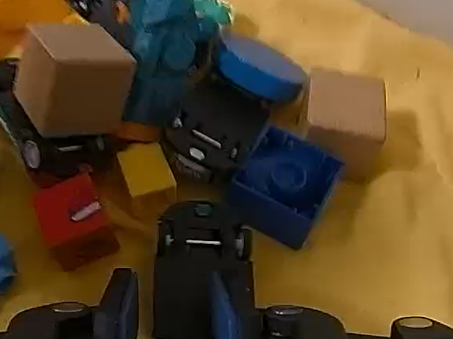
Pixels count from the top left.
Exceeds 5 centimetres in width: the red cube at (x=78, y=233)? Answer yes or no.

no

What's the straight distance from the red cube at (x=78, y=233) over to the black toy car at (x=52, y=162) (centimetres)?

approx. 2.9 centimetres

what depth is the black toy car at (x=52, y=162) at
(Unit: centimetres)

approx. 18.4 centimetres

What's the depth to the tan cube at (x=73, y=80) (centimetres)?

approx. 17.8 centimetres

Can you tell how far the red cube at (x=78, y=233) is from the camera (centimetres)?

approx. 16.7 centimetres

